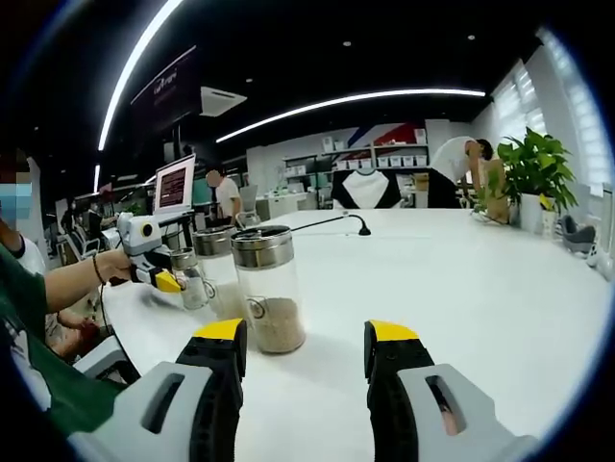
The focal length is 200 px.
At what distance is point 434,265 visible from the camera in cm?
32.3

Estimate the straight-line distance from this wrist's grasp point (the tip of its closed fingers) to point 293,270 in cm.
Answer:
5.2

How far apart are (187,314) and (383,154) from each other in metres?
5.14

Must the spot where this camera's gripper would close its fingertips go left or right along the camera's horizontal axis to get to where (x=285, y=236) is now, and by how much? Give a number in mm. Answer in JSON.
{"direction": "left", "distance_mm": 26}

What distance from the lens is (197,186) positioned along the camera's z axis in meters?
1.71

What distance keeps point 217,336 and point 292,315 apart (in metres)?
0.10

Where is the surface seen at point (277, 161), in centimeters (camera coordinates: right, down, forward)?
(-83.3, -208.2, 576.7)

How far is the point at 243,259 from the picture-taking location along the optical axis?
15.2cm

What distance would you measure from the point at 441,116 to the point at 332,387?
18.320 ft

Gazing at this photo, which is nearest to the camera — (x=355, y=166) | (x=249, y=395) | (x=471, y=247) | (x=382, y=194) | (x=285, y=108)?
(x=249, y=395)

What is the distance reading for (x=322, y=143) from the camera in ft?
16.92

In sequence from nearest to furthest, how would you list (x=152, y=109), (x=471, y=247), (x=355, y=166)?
(x=471, y=247), (x=152, y=109), (x=355, y=166)

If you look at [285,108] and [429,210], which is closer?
[429,210]

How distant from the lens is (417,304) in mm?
223

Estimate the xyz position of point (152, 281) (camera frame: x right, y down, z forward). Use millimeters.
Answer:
(-236, 78, 242)

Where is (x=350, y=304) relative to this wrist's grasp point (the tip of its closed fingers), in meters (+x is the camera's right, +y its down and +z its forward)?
(0.049, 0.042, 0.126)

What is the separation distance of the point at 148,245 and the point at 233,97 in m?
3.18

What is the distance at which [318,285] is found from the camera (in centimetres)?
31.8

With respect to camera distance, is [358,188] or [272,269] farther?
[358,188]

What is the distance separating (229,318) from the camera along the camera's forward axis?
207 millimetres

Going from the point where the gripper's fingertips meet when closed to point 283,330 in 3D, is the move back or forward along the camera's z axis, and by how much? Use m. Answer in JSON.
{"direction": "forward", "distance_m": 0.041}

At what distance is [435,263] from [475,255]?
0.371 ft

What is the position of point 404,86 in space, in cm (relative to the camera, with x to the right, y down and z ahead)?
(174.5, -255.9, 259.3)

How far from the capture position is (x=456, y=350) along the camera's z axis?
130 millimetres

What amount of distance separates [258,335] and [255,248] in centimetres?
9.0

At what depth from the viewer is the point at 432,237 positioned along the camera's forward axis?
1.585 feet

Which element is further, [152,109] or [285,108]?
[285,108]
